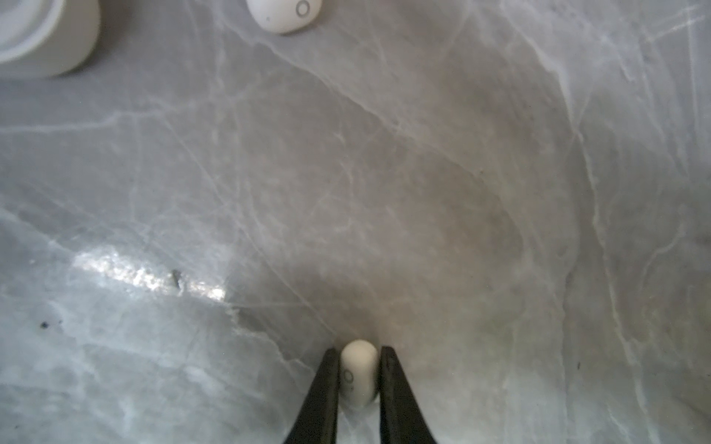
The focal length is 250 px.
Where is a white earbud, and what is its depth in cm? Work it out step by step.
Position in the image: (280, 16)
Opposite edges: (253, 16), (316, 16)
Size in pixels = 316 - 253 = 63 px
True size ≈ 1.8 cm
Depth = focal length * true size / size in pixels = 250 * 1.8 / 63 = 7.1 cm
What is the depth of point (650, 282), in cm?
13.3
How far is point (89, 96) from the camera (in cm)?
7.1
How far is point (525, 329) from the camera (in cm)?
11.8
